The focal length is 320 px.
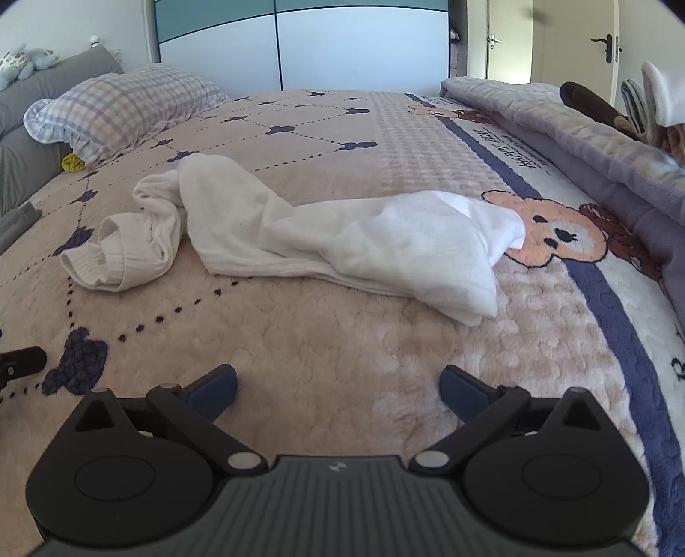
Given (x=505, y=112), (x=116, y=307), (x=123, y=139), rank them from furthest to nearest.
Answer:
(x=123, y=139), (x=505, y=112), (x=116, y=307)

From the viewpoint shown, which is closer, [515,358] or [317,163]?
[515,358]

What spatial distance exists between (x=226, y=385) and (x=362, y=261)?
0.106 m

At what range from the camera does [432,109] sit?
2.325 feet

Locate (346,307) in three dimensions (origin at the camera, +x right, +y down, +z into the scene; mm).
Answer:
(5, 10, 189)

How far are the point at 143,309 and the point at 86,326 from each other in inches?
2.03

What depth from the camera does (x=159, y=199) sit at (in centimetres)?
23.5

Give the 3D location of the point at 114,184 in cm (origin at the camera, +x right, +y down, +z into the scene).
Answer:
(-40.2, -19.2, 44.8)

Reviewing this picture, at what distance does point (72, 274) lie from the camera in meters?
0.203

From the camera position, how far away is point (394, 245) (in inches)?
7.35

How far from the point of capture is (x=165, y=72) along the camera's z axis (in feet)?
2.790

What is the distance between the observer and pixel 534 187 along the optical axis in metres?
0.315

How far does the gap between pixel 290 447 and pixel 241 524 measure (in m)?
0.091

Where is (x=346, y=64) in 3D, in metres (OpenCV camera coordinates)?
(0.043, -1.172, 1.349)

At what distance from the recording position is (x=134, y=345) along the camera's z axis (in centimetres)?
16.8

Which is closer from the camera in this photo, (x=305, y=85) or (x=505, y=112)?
(x=505, y=112)

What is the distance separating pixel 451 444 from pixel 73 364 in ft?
0.723

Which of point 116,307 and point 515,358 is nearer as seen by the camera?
point 515,358

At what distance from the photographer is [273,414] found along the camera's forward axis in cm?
13.7

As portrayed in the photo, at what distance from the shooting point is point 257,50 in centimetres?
131.9

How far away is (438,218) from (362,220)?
51 millimetres

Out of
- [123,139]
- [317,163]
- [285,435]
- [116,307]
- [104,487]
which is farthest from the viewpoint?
[123,139]

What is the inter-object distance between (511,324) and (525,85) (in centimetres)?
123.5
